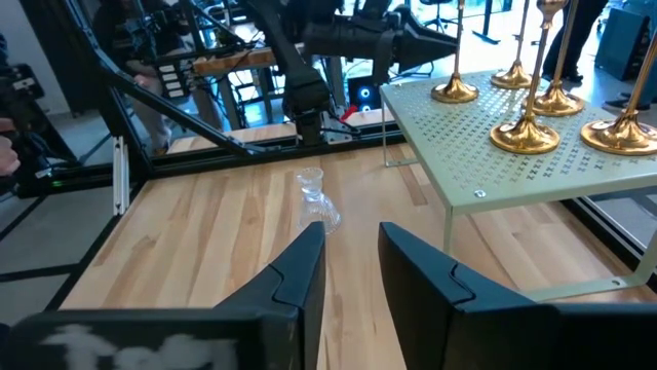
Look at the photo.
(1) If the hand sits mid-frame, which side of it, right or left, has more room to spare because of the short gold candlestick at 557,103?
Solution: Left.
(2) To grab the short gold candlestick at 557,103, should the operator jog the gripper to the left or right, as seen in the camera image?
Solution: Right.
